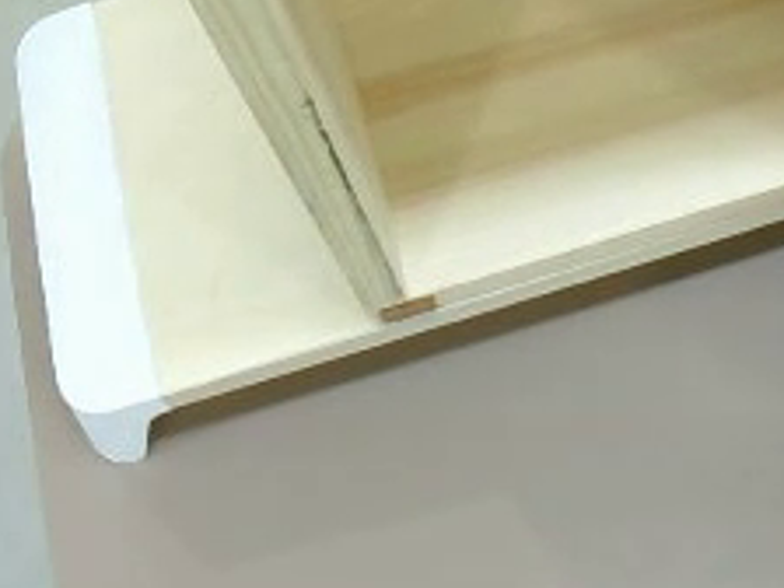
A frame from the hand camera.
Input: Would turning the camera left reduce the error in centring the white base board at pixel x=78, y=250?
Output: Yes.
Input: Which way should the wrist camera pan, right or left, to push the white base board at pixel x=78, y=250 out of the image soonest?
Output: Right.
